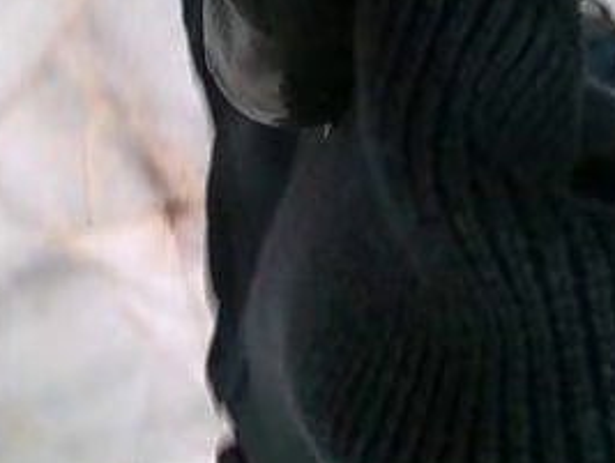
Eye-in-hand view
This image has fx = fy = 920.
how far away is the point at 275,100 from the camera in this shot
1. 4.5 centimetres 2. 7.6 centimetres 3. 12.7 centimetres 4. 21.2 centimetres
2
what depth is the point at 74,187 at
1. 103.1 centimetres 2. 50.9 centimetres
1
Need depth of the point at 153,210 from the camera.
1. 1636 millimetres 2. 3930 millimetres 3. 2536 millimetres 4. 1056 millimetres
4
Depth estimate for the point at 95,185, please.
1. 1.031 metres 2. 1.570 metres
1
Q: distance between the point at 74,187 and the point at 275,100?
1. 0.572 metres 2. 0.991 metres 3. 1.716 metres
2
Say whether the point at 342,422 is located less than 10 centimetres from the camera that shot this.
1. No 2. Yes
2
